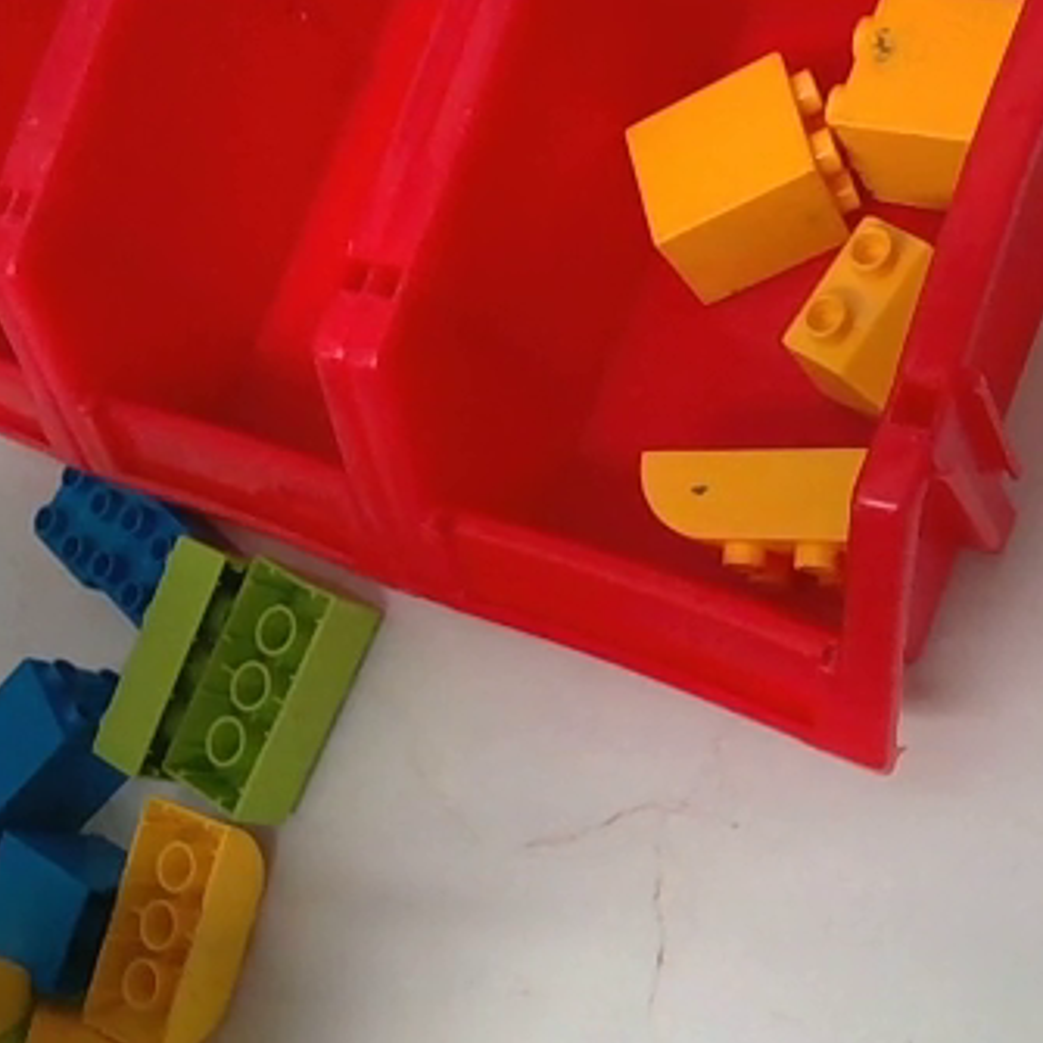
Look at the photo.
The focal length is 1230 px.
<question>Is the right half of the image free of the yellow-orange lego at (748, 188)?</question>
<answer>no</answer>
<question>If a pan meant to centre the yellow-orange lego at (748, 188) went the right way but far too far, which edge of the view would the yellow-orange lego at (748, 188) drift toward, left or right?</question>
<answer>left</answer>
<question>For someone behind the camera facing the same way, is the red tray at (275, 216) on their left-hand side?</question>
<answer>yes</answer>
